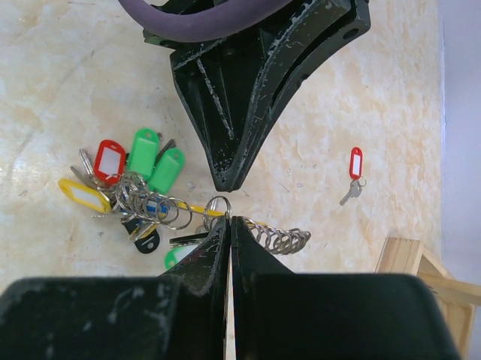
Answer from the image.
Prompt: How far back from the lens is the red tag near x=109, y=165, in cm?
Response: The distance between the lens and the red tag near x=109, y=165 is 24.2 centimeters.

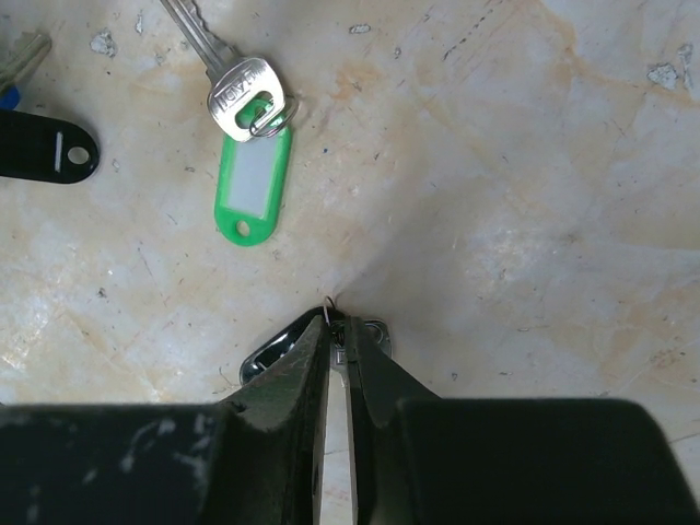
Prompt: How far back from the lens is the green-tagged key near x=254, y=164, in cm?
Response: The distance between the lens and the green-tagged key near x=254, y=164 is 14.1 centimeters.

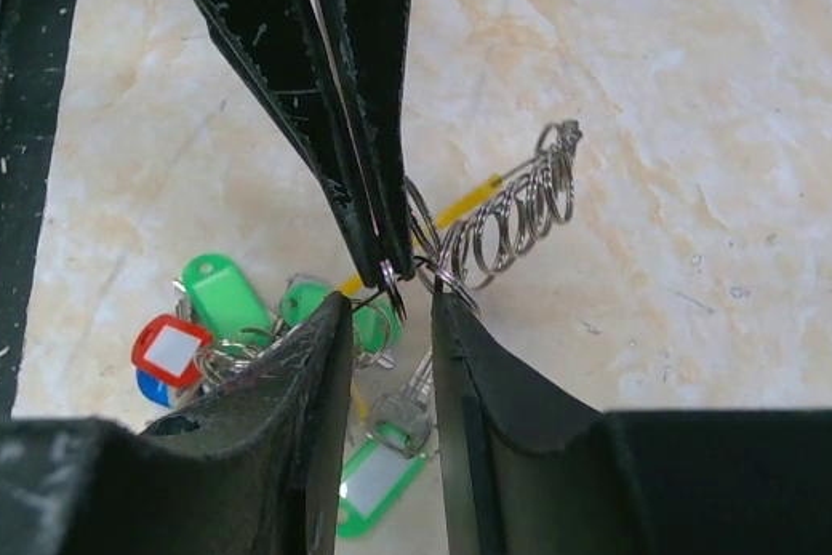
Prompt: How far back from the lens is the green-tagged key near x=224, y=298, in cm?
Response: The distance between the lens and the green-tagged key near x=224, y=298 is 24.5 centimeters.

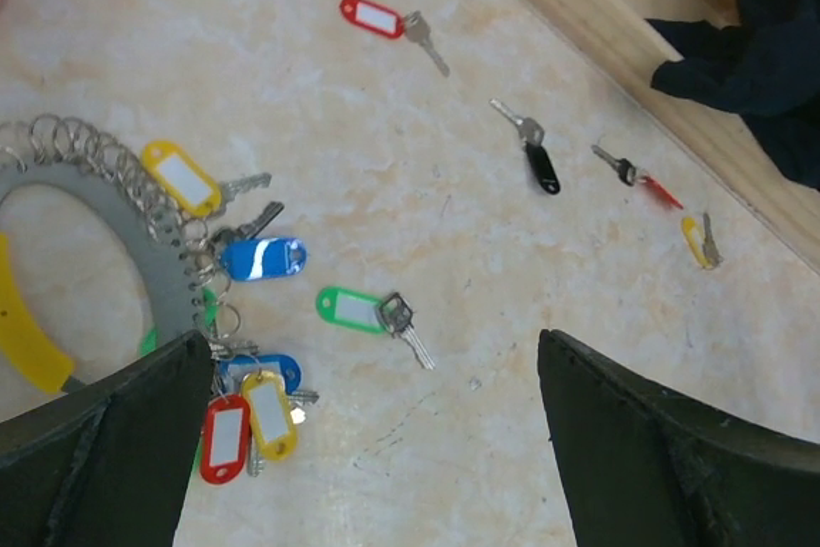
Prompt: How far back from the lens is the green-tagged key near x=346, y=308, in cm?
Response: The distance between the lens and the green-tagged key near x=346, y=308 is 32.7 centimeters.

